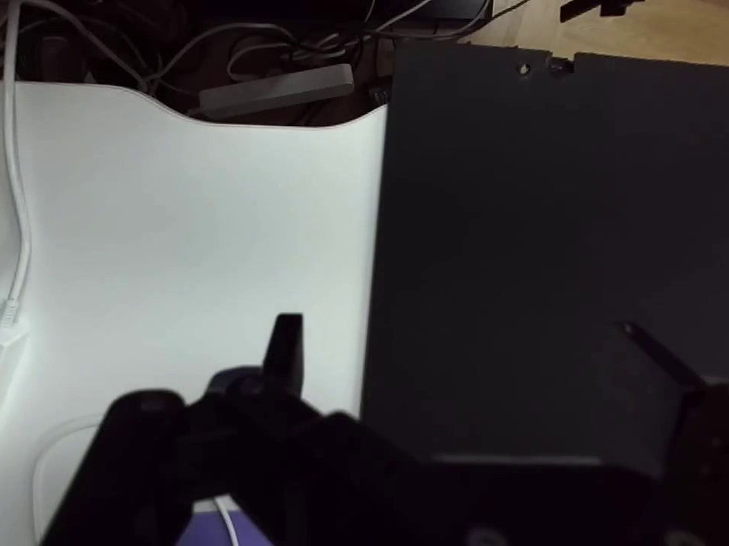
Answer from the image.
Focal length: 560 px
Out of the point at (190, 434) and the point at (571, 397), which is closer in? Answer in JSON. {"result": "point at (190, 434)"}
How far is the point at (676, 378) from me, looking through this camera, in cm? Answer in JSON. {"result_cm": 12.8}
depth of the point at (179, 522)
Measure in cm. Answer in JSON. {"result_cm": 11.2}
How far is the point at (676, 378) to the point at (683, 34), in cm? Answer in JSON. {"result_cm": 155.3}
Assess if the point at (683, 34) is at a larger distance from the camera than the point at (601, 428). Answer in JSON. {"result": true}
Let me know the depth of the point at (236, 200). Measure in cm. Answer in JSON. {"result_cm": 52.9}
